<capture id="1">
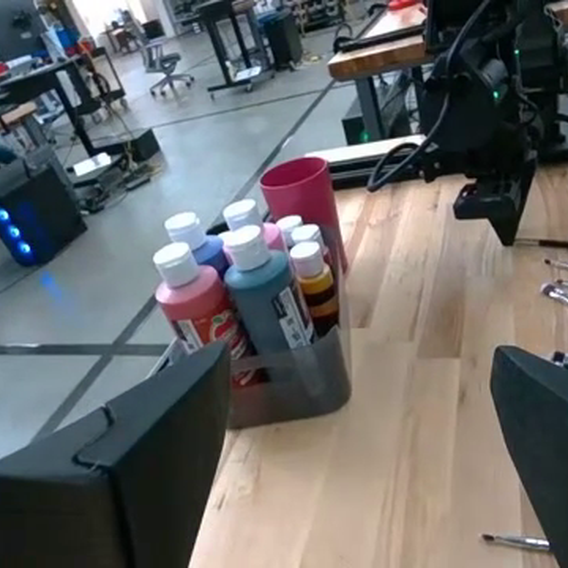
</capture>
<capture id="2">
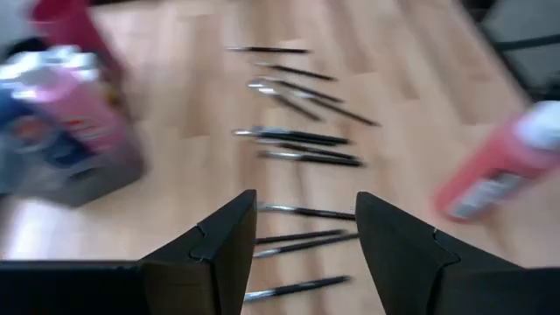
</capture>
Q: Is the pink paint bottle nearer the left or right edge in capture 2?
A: right
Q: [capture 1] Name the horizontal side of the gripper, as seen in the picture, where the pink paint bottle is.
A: left
